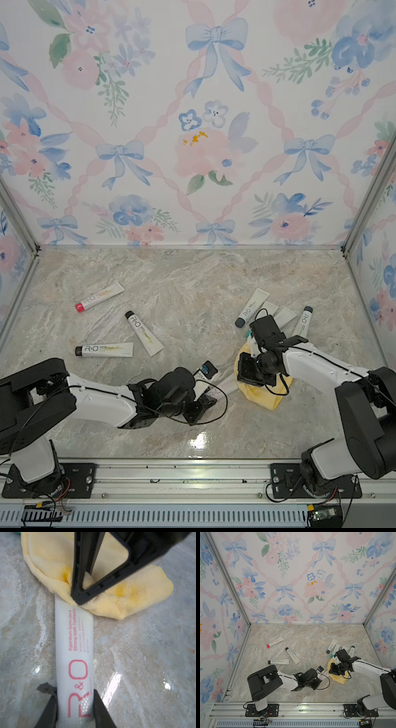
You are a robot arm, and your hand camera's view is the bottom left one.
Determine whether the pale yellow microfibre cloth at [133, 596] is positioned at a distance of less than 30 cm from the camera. Yes
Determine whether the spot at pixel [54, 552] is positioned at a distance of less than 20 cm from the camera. Yes
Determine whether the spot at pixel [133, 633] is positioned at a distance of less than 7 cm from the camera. No
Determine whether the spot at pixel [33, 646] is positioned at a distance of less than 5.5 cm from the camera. No
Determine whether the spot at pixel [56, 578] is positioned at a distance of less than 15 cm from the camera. Yes
